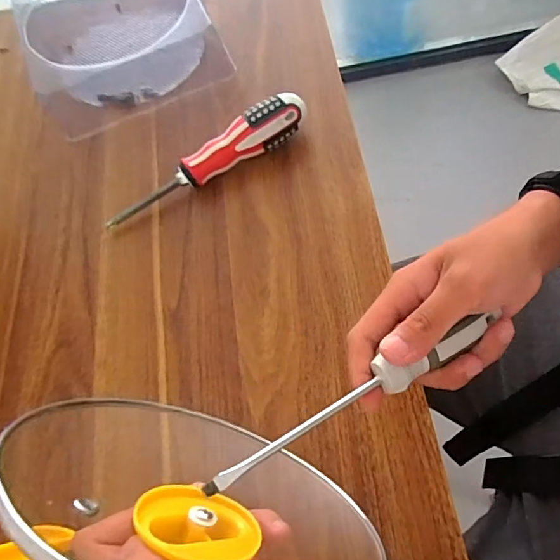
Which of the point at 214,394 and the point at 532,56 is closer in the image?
the point at 214,394

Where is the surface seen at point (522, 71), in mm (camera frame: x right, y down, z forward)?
(706, -604, 1243)

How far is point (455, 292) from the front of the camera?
9.12 inches

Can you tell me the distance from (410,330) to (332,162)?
0.21 meters

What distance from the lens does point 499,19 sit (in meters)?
1.31

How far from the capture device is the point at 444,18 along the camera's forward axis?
4.253ft

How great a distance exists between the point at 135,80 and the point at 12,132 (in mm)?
128

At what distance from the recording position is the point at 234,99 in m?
0.47

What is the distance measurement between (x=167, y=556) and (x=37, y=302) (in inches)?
10.82

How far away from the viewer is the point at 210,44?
477 millimetres

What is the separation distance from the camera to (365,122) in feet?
4.32

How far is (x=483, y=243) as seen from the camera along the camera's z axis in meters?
0.24

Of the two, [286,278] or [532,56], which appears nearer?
[286,278]

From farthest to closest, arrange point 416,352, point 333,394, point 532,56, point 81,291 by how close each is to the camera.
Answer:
point 532,56
point 81,291
point 333,394
point 416,352

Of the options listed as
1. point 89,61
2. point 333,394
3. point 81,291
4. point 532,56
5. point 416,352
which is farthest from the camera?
point 532,56

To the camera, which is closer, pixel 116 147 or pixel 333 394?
pixel 333 394

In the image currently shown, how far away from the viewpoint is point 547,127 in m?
1.22

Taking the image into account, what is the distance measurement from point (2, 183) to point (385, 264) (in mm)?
344

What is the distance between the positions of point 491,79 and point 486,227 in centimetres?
130.9

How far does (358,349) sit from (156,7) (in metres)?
0.48

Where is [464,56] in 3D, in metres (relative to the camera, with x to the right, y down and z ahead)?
(0.591, -0.707, 1.393)

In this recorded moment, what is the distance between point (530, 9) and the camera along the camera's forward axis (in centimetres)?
129.0

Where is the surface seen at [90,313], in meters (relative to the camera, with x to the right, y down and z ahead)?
(-0.135, 0.026, 0.389)
